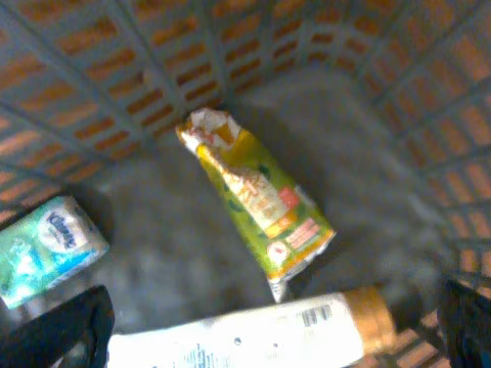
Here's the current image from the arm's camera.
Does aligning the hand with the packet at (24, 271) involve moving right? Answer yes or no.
no
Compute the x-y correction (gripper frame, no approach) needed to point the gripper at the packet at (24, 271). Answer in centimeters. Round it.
It's 18 cm left and 9 cm down.
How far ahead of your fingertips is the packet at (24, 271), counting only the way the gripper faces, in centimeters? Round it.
Roughly 12 cm ahead of the tips.
